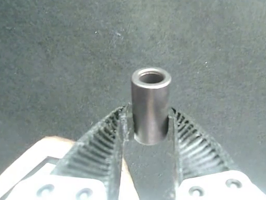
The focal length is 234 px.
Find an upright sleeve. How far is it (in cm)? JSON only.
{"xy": [151, 104], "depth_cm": 11.4}
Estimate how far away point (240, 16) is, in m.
0.252
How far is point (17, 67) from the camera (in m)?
0.201
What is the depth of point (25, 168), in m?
0.197
